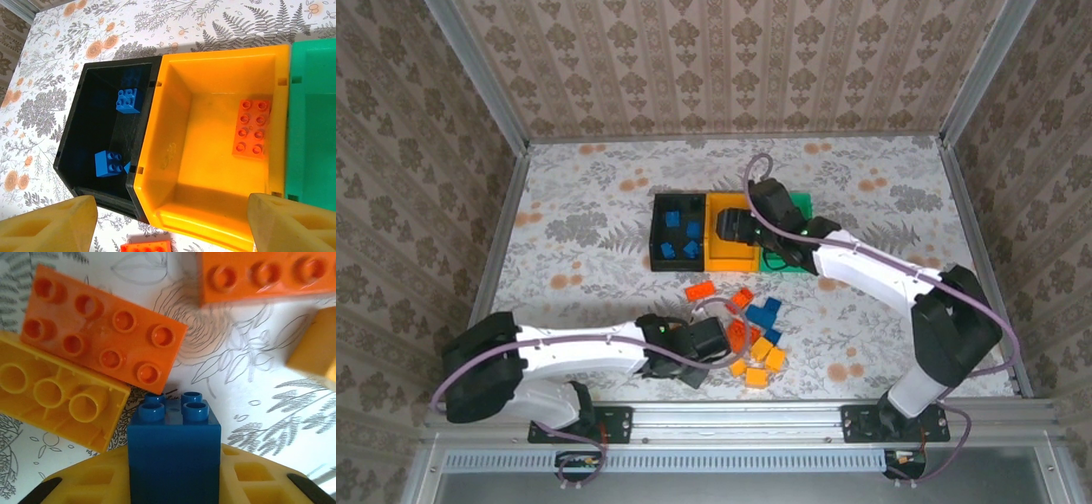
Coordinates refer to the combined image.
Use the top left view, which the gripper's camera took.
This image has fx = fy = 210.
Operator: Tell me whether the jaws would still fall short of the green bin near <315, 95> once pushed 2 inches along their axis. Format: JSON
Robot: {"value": true}
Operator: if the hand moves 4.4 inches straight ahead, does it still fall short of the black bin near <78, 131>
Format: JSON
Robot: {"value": true}
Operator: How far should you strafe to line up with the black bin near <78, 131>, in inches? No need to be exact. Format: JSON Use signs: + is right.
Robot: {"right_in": -5}
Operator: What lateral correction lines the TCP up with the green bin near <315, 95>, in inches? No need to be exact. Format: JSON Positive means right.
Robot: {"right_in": 6}
